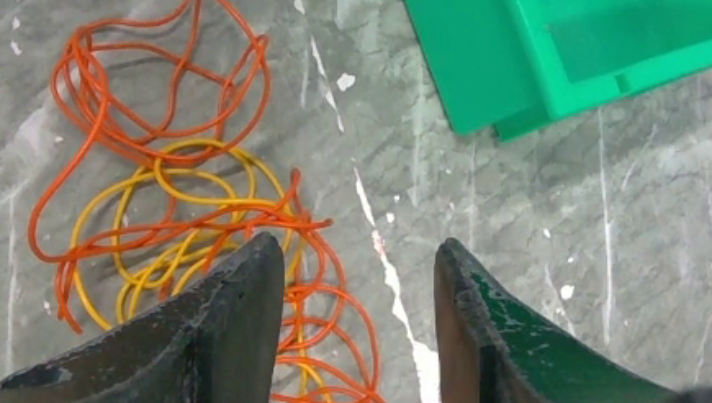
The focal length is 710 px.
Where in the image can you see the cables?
(177, 210)

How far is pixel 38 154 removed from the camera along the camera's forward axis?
9.75 inches

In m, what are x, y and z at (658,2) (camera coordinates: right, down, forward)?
(0.162, -0.106, 0.364)

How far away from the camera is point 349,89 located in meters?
0.299

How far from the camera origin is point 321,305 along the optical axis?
28.1 centimetres

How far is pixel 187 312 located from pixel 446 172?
0.728 feet

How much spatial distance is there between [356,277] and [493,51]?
10.5cm

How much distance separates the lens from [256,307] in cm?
11.8

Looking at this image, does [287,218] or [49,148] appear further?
[287,218]

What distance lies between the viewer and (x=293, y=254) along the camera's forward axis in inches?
10.99

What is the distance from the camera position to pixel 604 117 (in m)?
0.354

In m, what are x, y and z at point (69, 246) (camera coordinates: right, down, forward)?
(-0.098, 0.015, 0.247)

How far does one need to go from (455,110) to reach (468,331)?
0.728 ft

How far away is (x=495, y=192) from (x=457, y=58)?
0.067 metres

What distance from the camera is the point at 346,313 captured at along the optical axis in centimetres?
28.5

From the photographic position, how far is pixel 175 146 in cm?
26.2

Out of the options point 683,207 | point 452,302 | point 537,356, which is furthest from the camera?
point 683,207

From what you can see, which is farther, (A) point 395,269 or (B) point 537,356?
(A) point 395,269
